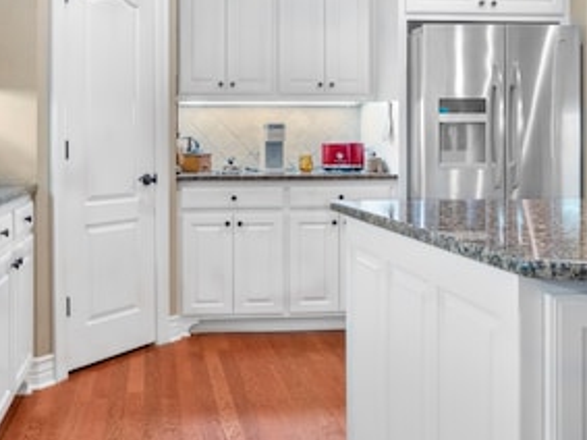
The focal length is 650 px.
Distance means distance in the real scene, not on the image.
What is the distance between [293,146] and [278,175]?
2.43ft

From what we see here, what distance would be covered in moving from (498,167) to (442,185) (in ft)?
1.06

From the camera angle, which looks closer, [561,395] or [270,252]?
[561,395]

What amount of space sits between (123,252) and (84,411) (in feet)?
2.92

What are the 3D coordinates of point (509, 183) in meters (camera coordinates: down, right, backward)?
(-0.22, 1.20, -3.93)

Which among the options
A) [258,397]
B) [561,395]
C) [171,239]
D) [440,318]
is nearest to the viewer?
[561,395]

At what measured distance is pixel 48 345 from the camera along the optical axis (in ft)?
9.66

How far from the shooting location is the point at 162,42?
3.37 m

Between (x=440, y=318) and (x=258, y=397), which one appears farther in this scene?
(x=258, y=397)

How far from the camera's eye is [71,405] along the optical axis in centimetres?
273

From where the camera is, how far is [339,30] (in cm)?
412

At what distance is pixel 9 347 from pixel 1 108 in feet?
3.62

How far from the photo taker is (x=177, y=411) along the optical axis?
2747 millimetres

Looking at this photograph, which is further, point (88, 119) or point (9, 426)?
point (88, 119)

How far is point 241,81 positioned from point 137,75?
2.90ft

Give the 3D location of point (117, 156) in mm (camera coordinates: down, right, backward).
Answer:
(-323, -906, -3215)

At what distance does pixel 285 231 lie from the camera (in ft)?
12.8

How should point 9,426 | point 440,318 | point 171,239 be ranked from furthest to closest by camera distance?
1. point 171,239
2. point 9,426
3. point 440,318

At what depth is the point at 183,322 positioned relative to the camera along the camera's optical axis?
381 centimetres

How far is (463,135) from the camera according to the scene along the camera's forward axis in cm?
393

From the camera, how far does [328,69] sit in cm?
414

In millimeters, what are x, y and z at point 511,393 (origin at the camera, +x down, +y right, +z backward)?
(282, 352, -1190)

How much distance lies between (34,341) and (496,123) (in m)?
2.77
